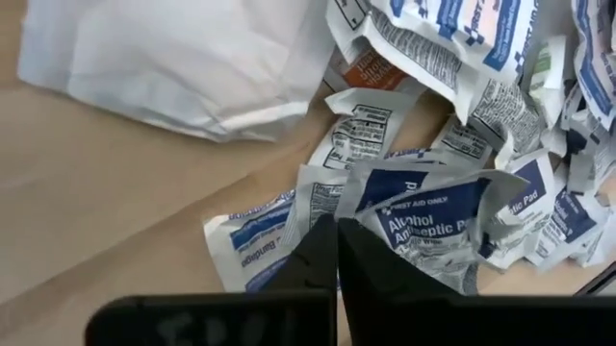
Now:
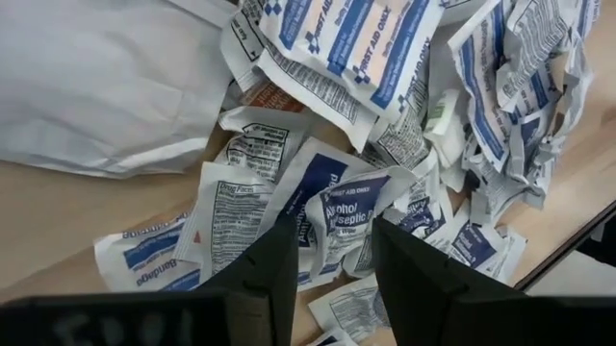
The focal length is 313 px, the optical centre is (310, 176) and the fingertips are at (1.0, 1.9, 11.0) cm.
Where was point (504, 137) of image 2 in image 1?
[613, 89]
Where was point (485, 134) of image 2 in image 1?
[591, 86]
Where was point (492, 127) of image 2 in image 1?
[599, 77]
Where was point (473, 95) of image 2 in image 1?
[585, 38]
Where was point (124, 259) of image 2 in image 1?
[230, 240]
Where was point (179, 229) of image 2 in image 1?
[278, 211]
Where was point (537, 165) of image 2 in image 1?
out of view
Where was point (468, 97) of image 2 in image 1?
[577, 42]
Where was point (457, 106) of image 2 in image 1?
[566, 54]
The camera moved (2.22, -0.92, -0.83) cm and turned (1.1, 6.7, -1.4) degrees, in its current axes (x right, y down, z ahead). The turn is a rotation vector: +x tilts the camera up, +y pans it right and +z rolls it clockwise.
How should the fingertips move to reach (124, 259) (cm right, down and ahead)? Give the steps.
Match in image 1: (230, 240)
Lens distortion: small
Corrected for the turn = (230, 240) rotated by (-1.1, -6.7, 1.4) degrees = (187, 246)
Parallax in x = 187 - 124 = 63 px
Pixels from centre = 187 - 310 = -123 px
Depth = (focal length × move right - pixels from centre × move ahead) / parallax = (313 × 2.22 - (-123) × (-0.83)) / 63 = (694.86 - 102.09) / 63 = 592.77 / 63 = 9.4 cm
Right of the camera = (x - centre x) × depth / focal length = (124 - 310) × 9.4 / 313 = -5.6 cm
Down from the camera = (y - centre y) × depth / focal length = (259 - 176) × 9.4 / 313 = 2.5 cm
From the fingertips = (right, down, depth) - fingertips = (-5.6, 2.5, 9.4) - (1.0, 1.9, 11.0) = (-6.6, 0.6, -1.6) cm
Would the fingertips close on that exact spot? no
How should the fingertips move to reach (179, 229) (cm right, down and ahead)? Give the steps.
Match in image 1: (278, 211)
Lens distortion: small
Corrected for the turn = (278, 211) rotated by (-1.1, -6.7, 1.4) degrees = (239, 217)
Parallax in x = 239 - 179 = 60 px
Pixels from centre = 239 - 310 = -71 px
Depth = (focal length × move right - pixels from centre × move ahead) / parallax = (313 × 2.22 - (-71) × (-0.83)) / 60 = (694.86 - 58.93) / 60 = 635.93 / 60 = 10.6 cm
Right of the camera = (x - centre x) × depth / focal length = (179 - 310) × 10.6 / 313 = -4.4 cm
Down from the camera = (y - centre y) × depth / focal length = (229 - 176) × 10.6 / 313 = 1.8 cm
From the fingertips = (right, down, depth) - fingertips = (-4.4, 1.8, 10.6) - (1.0, 1.9, 11.0) = (-5.4, -0.1, -0.4) cm
Would the fingertips close on that exact spot? no
